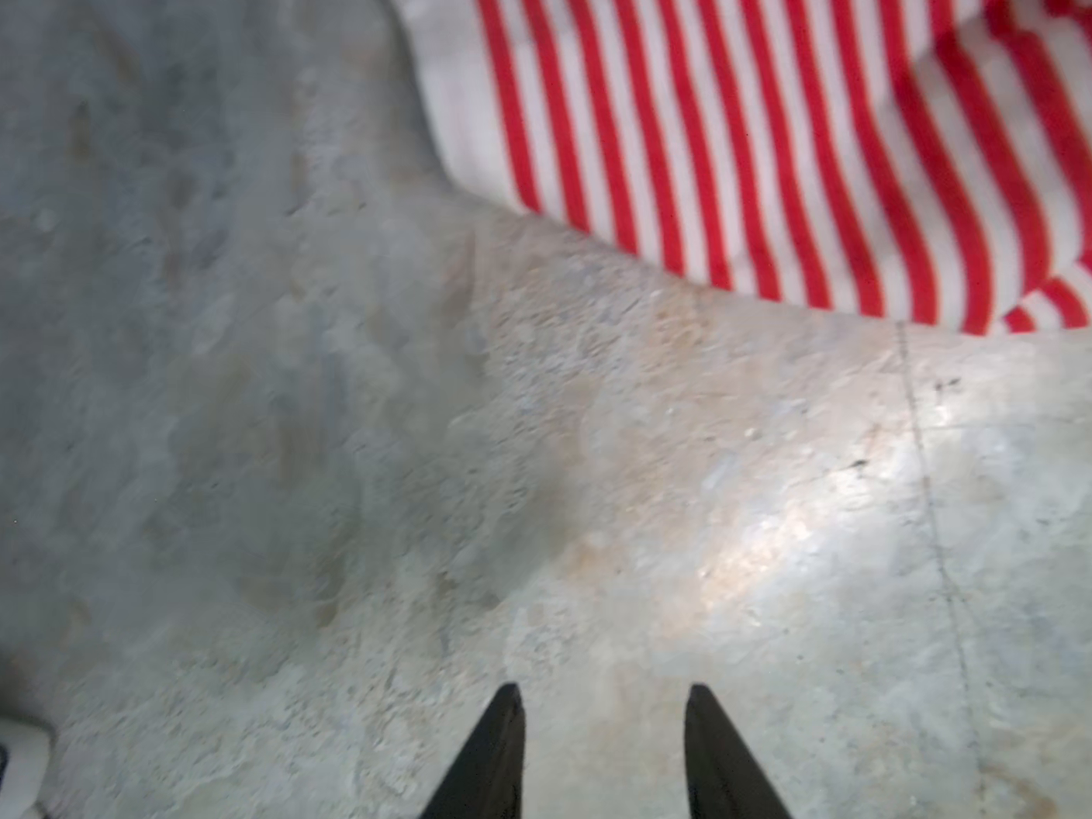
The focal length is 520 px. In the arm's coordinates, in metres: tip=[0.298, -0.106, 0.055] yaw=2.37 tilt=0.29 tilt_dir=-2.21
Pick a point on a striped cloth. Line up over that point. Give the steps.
Striped cloth: pixel (962, 130)
Where the gripper would land: (607, 565)
Offset right in the picture ≈ 0.085 m
Offset up in the picture ≈ 0.106 m
Picture right, in the arm's axes = (cos(yaw), sin(yaw)) = (cos(2.37), sin(2.37)) = (-0.717, 0.697)
Picture up, in the arm's axes = (-sin(yaw), cos(yaw)) = (-0.697, -0.717)
Move = offset right × picture right + offset up × picture up = 0.085 × (-0.717, 0.697) + 0.106 × (-0.697, -0.717) = (-0.135, -0.017) m
New position = tip + move = (0.298, -0.106) + (-0.135, -0.017) = (0.163, -0.123) m
Distance to move = √((-0.135)² + (-0.017)²) = 0.136 m
Lined up before moving (within 0.02 m)? 0.136 ≥ 0.02, so no
